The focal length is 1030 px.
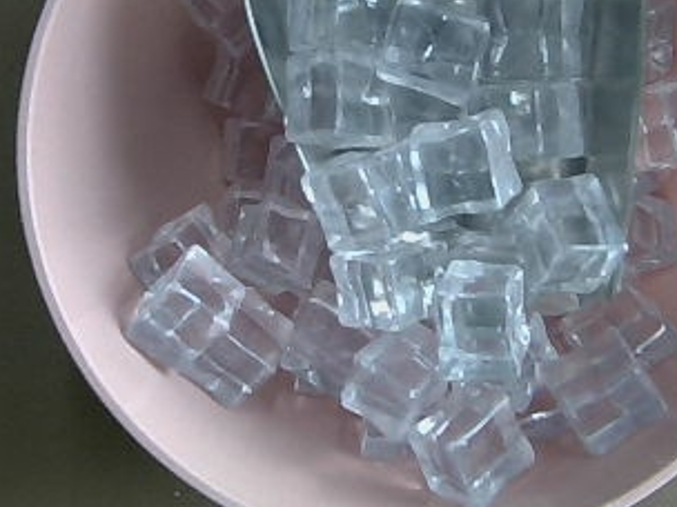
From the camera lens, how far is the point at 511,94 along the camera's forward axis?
0.845 feet

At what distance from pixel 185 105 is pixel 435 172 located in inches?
3.95

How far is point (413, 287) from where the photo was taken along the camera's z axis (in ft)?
0.875

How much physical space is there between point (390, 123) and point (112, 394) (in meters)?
0.096

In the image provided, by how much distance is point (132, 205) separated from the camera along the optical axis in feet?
0.994

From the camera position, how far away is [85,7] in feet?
0.851

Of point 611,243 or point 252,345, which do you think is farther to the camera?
point 252,345

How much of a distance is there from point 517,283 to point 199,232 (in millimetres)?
96

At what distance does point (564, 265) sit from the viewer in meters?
0.260

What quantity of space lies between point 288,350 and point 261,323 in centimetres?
1.3

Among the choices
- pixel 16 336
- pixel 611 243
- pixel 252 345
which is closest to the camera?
pixel 611 243

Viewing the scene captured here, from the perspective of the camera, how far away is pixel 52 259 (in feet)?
0.841

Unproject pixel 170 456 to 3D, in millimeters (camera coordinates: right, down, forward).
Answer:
(-41, 49, 255)

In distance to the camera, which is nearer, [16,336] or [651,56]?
[651,56]

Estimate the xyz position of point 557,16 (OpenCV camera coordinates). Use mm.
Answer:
(56, -60, 256)

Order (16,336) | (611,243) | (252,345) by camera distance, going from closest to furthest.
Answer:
(611,243), (252,345), (16,336)

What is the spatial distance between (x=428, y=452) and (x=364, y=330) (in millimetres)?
36

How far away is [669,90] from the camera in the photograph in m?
0.295

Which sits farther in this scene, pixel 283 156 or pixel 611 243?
pixel 283 156

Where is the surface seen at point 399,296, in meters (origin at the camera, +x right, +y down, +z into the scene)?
(0.016, 0.011, 0.266)

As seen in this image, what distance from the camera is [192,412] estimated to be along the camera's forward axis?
28.2cm

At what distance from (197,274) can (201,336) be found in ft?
0.055

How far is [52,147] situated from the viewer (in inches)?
10.27
